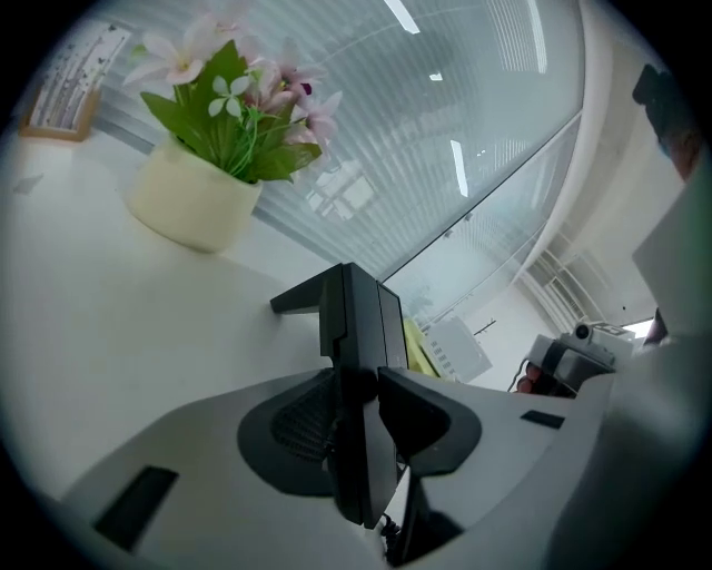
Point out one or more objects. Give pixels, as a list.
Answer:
- black handset (364, 468)

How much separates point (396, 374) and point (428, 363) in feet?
2.514

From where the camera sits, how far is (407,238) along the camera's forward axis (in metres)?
0.485

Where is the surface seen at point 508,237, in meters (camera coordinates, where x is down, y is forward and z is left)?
(-0.301, 0.818, -0.957)

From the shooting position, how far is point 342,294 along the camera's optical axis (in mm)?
108

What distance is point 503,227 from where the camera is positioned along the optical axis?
684mm

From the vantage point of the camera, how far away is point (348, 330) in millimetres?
102

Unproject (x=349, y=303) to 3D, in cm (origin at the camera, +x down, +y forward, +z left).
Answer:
(1.1, 10.5, 0.4)

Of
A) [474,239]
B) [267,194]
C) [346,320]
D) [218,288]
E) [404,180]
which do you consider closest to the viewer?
[346,320]

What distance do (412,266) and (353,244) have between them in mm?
269

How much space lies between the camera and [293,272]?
0.817 feet

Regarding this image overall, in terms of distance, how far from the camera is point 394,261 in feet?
1.781

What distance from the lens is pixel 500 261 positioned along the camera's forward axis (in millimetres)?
1079

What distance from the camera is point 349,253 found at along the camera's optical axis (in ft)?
1.451

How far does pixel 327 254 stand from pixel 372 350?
33.9 cm

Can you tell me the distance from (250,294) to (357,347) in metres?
0.124

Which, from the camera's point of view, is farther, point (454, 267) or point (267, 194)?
point (454, 267)

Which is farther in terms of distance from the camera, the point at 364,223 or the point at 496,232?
the point at 496,232
